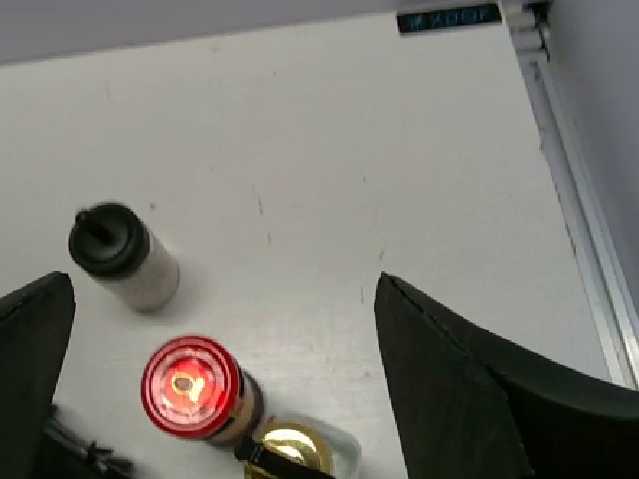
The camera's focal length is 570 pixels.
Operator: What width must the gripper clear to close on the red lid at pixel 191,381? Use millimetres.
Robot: Roughly 64 mm.
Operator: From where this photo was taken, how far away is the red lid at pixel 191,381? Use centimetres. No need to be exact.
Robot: That's 37 cm.
